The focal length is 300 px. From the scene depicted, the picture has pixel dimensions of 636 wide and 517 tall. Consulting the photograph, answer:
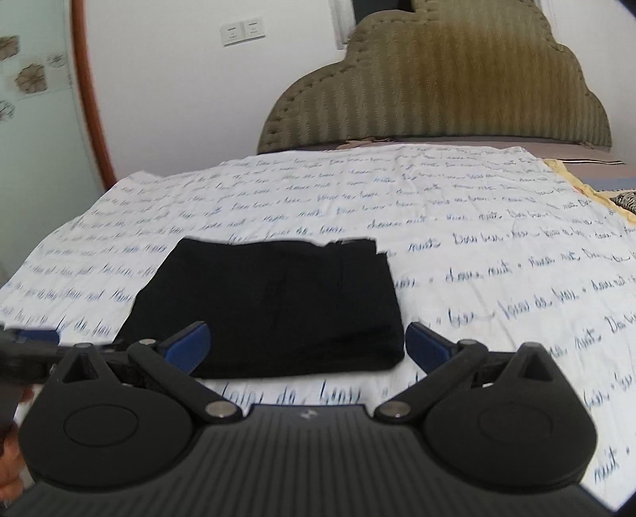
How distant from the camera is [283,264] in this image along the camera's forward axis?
32.7cm

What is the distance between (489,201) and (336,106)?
2.611 ft

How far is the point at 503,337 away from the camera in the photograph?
0.744ft

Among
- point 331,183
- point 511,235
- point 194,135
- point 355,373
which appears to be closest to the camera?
point 355,373

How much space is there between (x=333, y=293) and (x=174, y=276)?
0.652 ft

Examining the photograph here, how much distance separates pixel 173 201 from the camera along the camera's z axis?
647mm

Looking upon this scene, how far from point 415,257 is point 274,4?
115.0 centimetres

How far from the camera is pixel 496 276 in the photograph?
0.296 metres

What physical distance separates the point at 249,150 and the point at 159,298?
99.2 cm

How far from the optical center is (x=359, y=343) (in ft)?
0.771

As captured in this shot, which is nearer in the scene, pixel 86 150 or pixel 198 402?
pixel 198 402

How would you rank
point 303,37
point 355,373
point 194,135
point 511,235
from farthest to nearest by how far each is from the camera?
point 194,135 > point 303,37 > point 511,235 > point 355,373

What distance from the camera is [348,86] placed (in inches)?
39.51

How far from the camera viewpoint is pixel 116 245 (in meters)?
0.489

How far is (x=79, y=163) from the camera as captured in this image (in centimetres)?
97.8

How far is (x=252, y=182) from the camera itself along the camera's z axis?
66.4cm

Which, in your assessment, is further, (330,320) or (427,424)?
(330,320)

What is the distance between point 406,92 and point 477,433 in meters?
1.234

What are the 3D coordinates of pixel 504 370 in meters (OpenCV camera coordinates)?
(0.054, 0.032, 0.066)

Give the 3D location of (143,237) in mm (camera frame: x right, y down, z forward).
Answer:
(-321, -36, 501)

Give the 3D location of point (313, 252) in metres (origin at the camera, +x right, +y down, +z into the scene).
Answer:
(0.003, -0.004, 0.335)

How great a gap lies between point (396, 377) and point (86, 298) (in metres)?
0.435

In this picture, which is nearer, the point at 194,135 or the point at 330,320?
the point at 330,320
